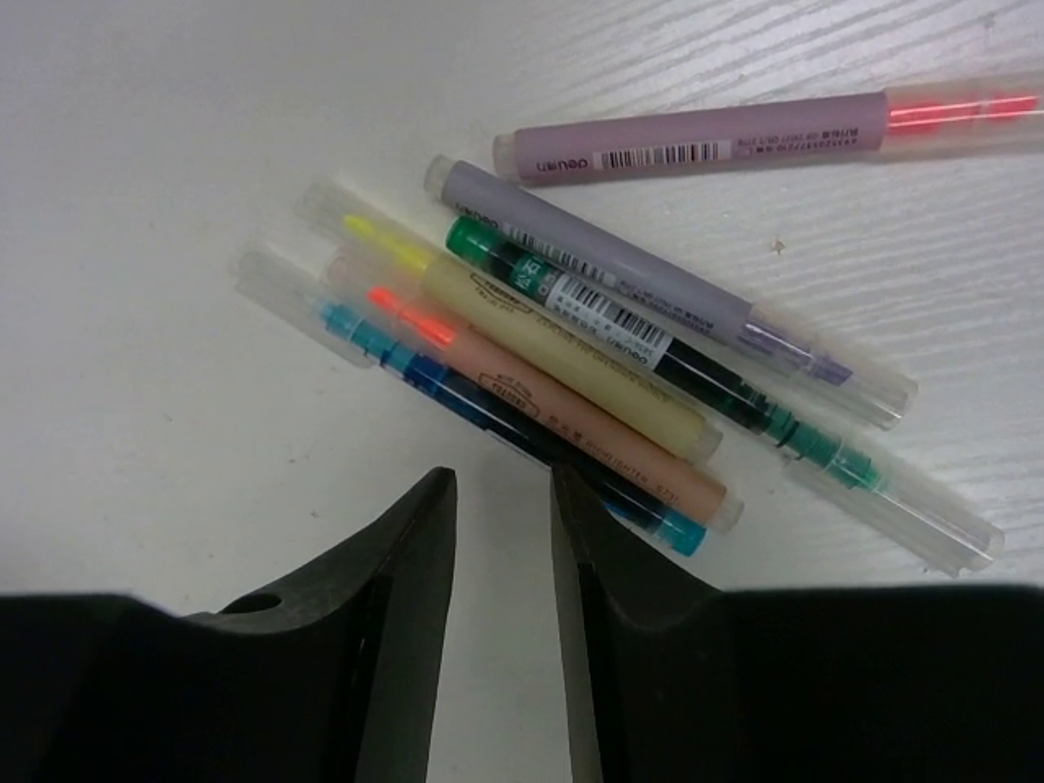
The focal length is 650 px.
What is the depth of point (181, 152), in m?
0.178
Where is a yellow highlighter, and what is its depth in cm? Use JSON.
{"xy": [376, 240], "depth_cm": 16.2}
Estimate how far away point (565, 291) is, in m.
0.151
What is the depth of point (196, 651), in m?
0.040
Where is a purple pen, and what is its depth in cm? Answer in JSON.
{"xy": [973, 113], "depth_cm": 12.3}
